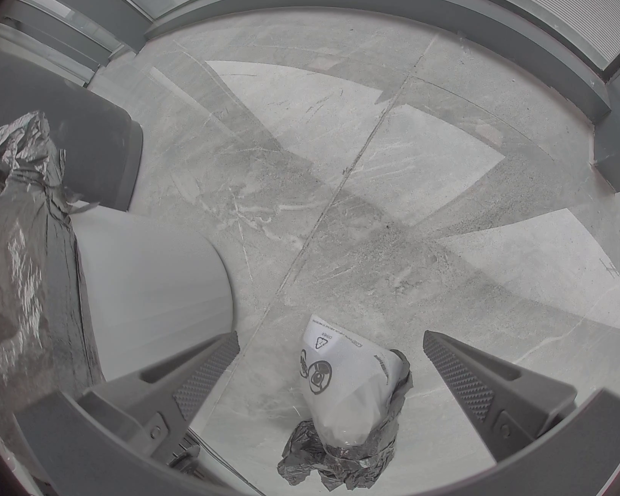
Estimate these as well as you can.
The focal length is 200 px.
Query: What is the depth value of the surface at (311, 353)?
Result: Looking through the camera, the surface at (311, 353) is about 14.9 cm away.
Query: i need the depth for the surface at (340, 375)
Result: In this image, the depth of the surface at (340, 375) is roughly 11.7 cm.
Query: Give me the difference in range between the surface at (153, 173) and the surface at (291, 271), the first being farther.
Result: Relative to the camera, the surface at (153, 173) is deeper than the surface at (291, 271) by 8.7 cm.
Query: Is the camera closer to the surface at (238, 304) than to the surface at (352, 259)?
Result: No.
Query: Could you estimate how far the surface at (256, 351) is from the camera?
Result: The surface at (256, 351) sits 21.2 cm from the camera.
